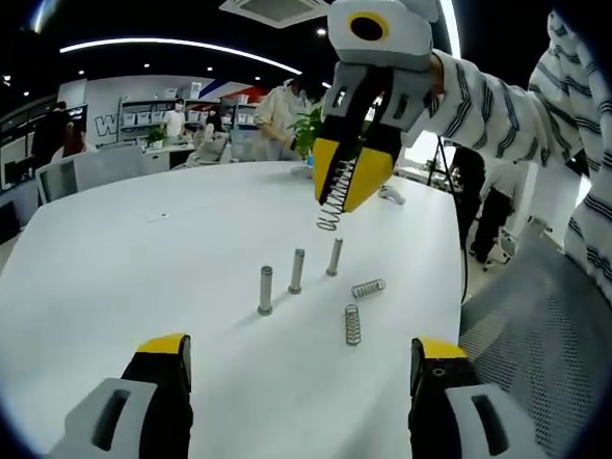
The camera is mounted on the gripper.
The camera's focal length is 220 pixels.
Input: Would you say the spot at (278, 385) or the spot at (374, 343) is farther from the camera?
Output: spot at (374, 343)
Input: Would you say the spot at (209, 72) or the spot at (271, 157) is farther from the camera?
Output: spot at (209, 72)
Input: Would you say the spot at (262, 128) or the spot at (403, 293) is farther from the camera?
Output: spot at (262, 128)
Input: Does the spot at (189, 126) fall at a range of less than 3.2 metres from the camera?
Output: nope
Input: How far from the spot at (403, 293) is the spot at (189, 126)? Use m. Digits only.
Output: 5.94
